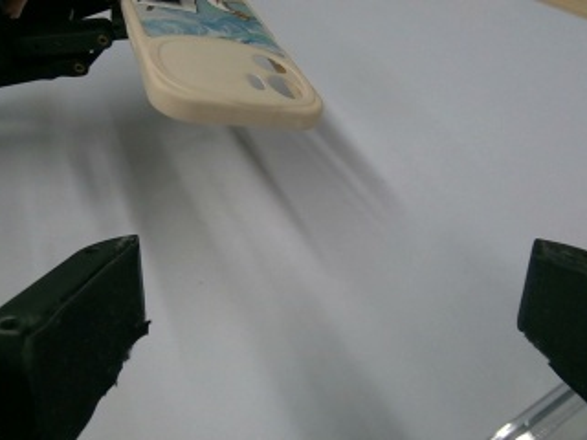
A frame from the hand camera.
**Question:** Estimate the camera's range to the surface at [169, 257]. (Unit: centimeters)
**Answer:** 24.2 cm.

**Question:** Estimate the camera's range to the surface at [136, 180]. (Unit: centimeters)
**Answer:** 28.8 cm.

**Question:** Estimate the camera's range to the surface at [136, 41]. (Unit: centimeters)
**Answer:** 18.2 cm.

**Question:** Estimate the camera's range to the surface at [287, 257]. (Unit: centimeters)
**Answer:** 22.8 cm.

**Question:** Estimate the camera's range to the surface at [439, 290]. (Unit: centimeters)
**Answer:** 20.2 cm.

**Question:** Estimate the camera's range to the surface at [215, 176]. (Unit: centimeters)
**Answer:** 27.7 cm.

